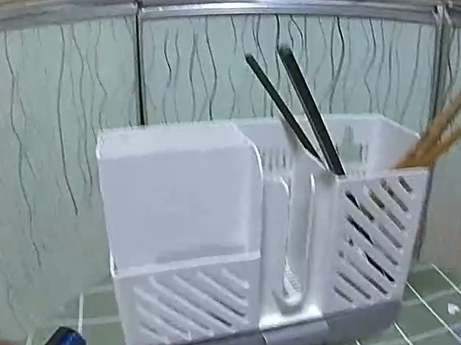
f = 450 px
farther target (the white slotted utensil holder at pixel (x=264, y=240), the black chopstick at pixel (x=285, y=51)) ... The white slotted utensil holder.
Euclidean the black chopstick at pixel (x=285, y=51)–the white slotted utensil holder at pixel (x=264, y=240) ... 13.2 cm.
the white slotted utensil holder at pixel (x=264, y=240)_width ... 16.6 cm.
